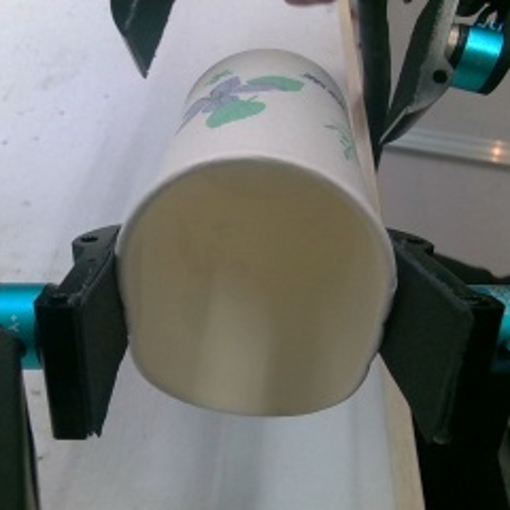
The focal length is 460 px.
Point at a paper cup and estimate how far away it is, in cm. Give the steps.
Location: (258, 281)
Opposite edges: (120, 257), (378, 216)
Size in pixels = √((378 − 120)² + (257 − 216)²) = 261 px
Actual size ≈ 4.6 cm
Depth = focal length × actual size / size in pixels = 460 × 4.6 / 261 = 8.1 cm
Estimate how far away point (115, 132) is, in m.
0.298
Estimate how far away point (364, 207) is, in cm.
7.6
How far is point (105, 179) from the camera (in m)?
0.275
